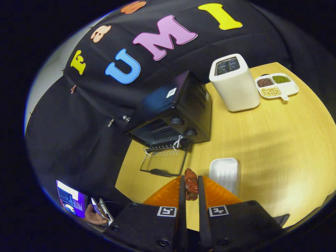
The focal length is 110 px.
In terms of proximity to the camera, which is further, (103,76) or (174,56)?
(103,76)

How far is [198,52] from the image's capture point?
1.810 ft

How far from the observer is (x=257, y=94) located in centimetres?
25.6

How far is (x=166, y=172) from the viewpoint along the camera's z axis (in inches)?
16.55

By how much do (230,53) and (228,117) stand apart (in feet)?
1.665

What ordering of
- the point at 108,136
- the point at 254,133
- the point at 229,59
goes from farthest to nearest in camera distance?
the point at 108,136
the point at 229,59
the point at 254,133

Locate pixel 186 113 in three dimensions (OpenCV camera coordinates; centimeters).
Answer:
(4.8, -3.6, 28.8)

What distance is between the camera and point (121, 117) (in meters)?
1.216

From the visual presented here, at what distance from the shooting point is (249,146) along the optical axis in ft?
0.813

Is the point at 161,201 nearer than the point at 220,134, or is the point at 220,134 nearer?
the point at 161,201

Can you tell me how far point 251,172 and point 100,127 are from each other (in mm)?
1376

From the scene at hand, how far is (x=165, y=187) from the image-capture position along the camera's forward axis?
0.107 m

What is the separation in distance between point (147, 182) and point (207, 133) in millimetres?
377

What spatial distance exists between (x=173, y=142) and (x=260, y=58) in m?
0.778

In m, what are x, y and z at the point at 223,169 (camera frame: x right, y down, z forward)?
(0.135, 0.127, 0.242)

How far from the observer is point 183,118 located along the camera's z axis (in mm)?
294

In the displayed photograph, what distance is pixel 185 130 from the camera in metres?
0.326
